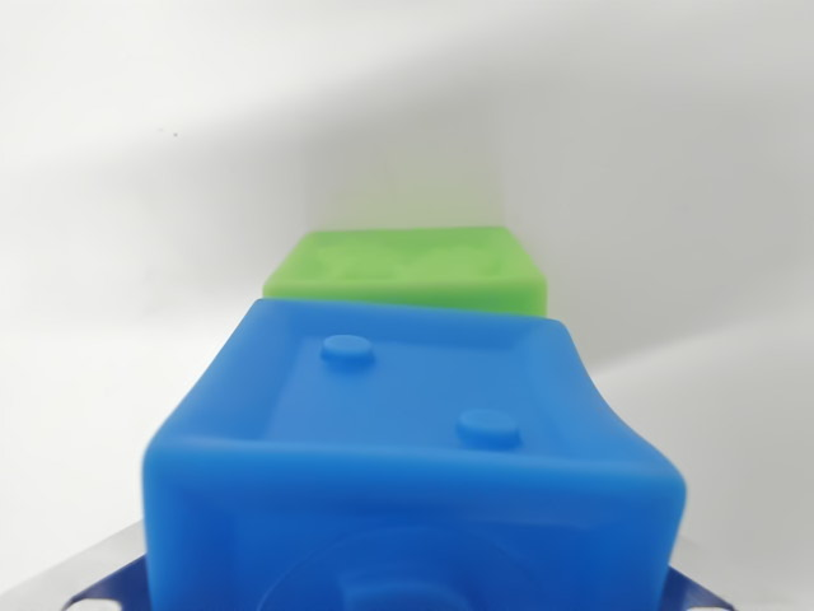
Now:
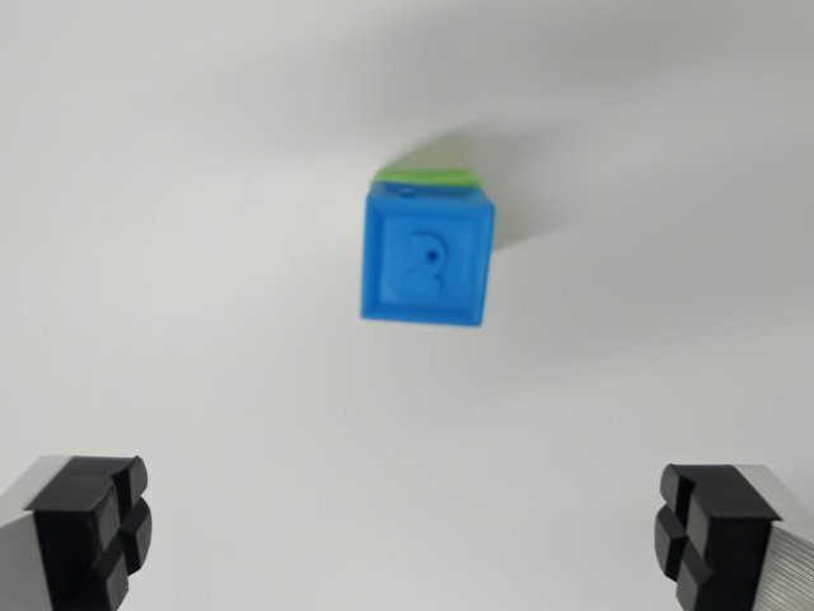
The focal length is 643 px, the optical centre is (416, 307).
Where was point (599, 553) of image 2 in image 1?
out of view
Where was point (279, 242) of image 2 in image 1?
[111, 375]
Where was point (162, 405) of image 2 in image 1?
out of view
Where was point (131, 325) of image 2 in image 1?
out of view
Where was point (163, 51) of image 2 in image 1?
out of view
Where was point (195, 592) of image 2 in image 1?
out of view
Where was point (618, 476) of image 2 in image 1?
out of view
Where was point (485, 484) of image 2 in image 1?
out of view
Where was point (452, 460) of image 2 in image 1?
out of view
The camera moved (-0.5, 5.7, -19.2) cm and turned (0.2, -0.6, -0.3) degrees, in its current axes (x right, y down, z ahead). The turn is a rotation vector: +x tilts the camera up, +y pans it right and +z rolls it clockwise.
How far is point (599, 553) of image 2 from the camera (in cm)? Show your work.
Same point in image 1: out of view, so can't triangulate
Depth by eye ~ 43.6 cm
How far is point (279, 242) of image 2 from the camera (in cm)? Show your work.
Same point in image 1: (111, 375)
Lens distortion: small
Without the rotation = (111, 375) rotated by (-0.2, 0.6, 0.3) degrees = (119, 375)
Parallax in x = 119 - 279 = -160 px
Pixels from centre = 119 - 416 = -297 px
Depth = (focal length * move right - pixels from centre * move ahead) / parallax = (643 * (-0.5) - (-297) * (-19.2)) / (-160) = (-321.5 - 5702.4) / (-160) = -6023.9 / (-160) = 37.6 cm
